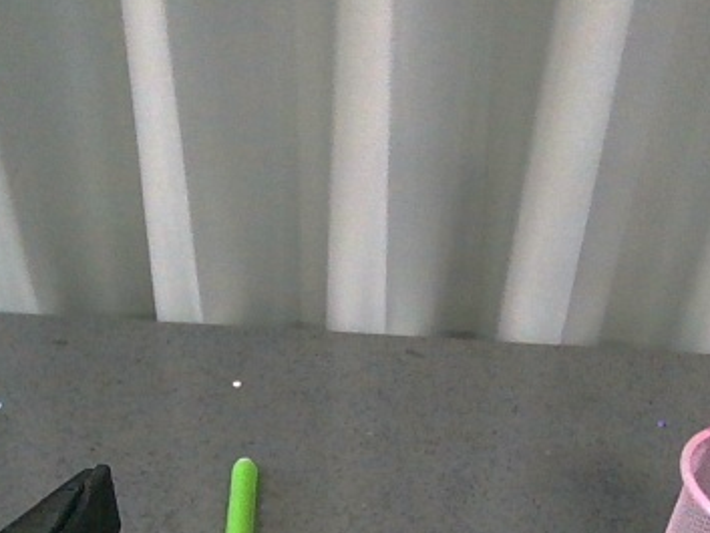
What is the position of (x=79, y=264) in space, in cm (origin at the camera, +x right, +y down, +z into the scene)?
(-23.9, -0.1, 70.0)

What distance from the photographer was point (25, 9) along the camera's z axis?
588 millimetres

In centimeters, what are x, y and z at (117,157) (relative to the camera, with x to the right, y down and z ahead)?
(-19.0, -8.6, 65.1)

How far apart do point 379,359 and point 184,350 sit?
156 mm

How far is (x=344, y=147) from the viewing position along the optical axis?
599 millimetres

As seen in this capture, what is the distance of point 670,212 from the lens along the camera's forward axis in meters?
0.654

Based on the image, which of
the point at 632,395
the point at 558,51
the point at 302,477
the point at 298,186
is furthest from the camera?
the point at 298,186

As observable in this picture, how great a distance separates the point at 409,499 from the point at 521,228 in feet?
0.818

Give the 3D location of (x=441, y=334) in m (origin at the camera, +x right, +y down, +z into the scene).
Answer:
(0.075, 0.060, 0.694)

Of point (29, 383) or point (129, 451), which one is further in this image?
point (29, 383)

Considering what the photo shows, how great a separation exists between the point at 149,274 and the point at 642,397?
0.416m

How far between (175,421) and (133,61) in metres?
0.249

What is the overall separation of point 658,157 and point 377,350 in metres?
0.265

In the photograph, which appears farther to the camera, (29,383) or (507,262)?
(507,262)

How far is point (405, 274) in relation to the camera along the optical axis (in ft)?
2.103

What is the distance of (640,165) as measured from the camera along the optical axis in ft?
2.008

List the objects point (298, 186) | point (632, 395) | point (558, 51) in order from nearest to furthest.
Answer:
1. point (558, 51)
2. point (632, 395)
3. point (298, 186)

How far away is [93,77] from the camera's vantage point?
2.044 feet

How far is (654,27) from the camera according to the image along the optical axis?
1.808 ft

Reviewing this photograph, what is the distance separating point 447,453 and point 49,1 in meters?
0.429

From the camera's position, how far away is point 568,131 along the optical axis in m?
0.578

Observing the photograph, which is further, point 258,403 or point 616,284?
point 616,284

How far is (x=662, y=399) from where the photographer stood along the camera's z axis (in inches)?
23.80
